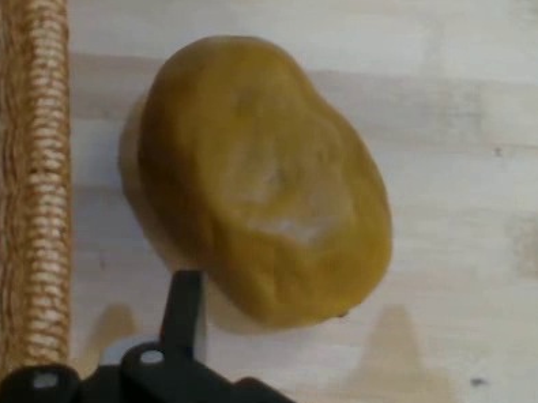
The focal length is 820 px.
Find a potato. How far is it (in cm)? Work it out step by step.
Location: (264, 177)
Edge pixels: (155, 76), (358, 306)
Size in the image = √((358 - 155)² + (306 - 76)²) = 307 px
Physical size ≈ 9.0 cm
Depth = focal length × physical size / size in the image = 820 × 9.0 / 307 = 24.0 cm
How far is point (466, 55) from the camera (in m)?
0.299
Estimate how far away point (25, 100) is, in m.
0.209
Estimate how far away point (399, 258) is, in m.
0.271
